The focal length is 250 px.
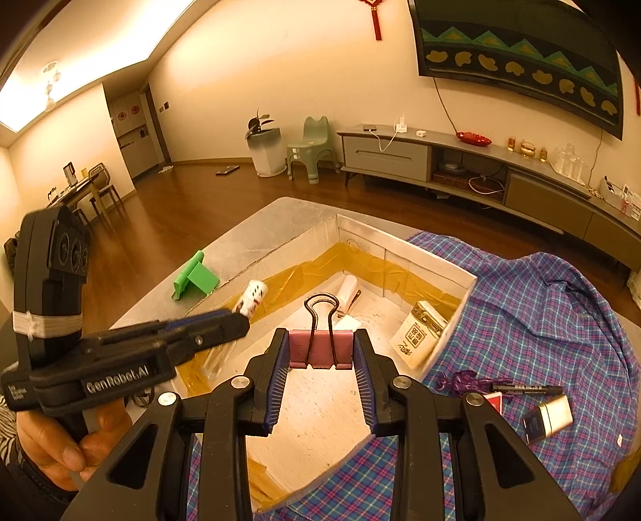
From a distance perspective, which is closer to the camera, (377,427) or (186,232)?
(377,427)

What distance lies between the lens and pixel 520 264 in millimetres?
340

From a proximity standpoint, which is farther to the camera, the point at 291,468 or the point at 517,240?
the point at 517,240

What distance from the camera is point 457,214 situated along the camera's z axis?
1.370 metres

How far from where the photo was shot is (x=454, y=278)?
25.9 centimetres

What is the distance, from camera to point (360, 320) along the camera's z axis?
0.364 metres

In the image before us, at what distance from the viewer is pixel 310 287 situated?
1.303 ft

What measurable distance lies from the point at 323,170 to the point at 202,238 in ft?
3.890

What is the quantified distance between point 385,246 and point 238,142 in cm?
305.0

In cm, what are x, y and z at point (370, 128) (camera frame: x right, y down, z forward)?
(34.9, -99.8, 149.1)

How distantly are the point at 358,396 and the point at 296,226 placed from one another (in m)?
0.429

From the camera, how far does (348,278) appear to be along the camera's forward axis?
0.370 metres

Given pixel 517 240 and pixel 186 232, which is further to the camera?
pixel 186 232

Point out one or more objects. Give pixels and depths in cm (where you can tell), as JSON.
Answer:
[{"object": "lighter", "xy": [252, 299], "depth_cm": 17.2}, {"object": "plaid cloth", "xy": [541, 321]}, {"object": "gold-and-blue box", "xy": [549, 415]}, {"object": "cream packet", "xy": [419, 335], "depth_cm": 27.4}, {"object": "black marker", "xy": [525, 388]}, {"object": "red card box", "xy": [493, 401]}]

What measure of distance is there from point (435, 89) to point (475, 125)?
1.161ft

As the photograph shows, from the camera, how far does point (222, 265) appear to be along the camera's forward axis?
520 mm

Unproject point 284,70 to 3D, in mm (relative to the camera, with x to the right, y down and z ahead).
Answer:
(-325, -1824, 1670)

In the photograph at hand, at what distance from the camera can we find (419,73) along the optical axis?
107.2 cm
